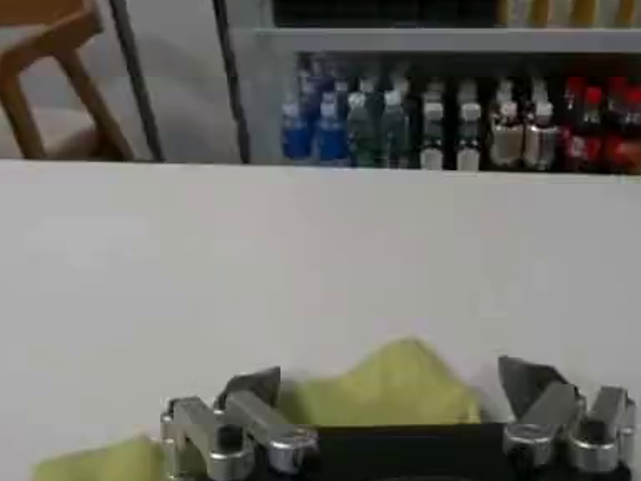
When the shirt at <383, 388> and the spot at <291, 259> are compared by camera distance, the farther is the spot at <291, 259>.
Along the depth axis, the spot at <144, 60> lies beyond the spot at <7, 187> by 1.43 m.
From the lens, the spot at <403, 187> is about 0.36 m away.
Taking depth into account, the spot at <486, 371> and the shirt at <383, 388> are 0.04 m apart.
